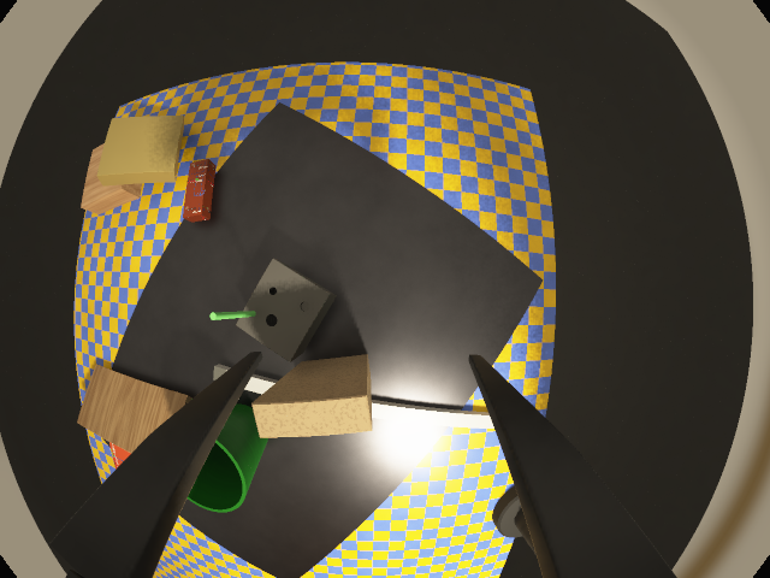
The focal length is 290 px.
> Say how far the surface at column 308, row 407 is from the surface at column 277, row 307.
about 11cm
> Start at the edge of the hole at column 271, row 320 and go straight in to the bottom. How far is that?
about 2cm
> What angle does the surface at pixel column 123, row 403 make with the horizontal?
about 35°
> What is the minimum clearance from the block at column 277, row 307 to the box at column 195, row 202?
about 11cm
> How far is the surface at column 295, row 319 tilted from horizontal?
about 0°
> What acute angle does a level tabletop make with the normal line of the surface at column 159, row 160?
about 59°
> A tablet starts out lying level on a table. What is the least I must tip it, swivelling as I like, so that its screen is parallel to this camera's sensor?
about 4°
